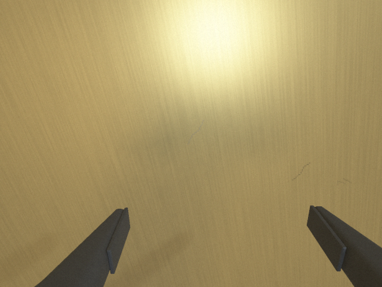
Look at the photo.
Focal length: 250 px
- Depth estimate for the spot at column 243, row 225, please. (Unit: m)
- about 0.146 m
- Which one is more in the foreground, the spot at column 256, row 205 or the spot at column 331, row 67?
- the spot at column 331, row 67
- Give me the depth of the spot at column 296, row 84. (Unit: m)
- about 0.116 m
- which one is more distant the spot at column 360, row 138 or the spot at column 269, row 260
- the spot at column 269, row 260
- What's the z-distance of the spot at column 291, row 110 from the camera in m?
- about 0.121 m
